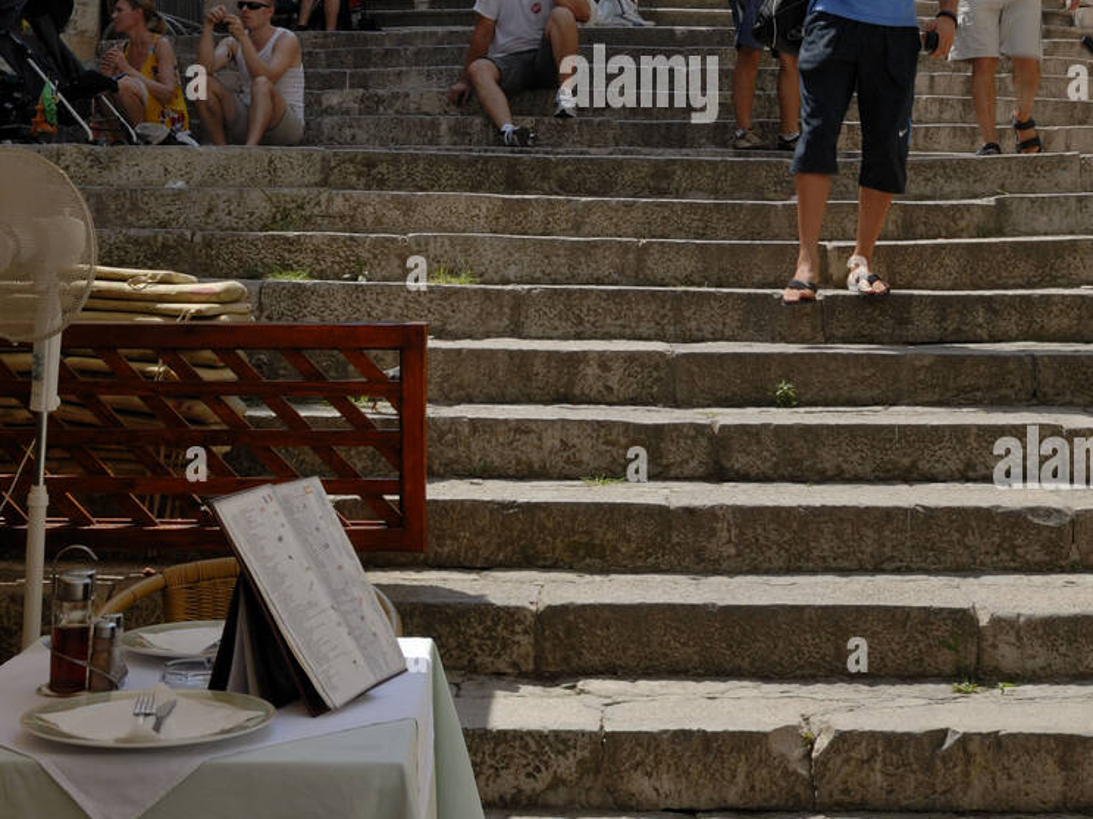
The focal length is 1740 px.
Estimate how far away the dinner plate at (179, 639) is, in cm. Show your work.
Edges: (123, 643), (221, 638)
Real size ≈ 18.4 cm
Size in pixels = √((221 − 123)² + (643 − 638)²) = 98 px
Depth = focal length × real size ÷ size in pixels = 1740 × 18.4 ÷ 98 = 326.7 cm
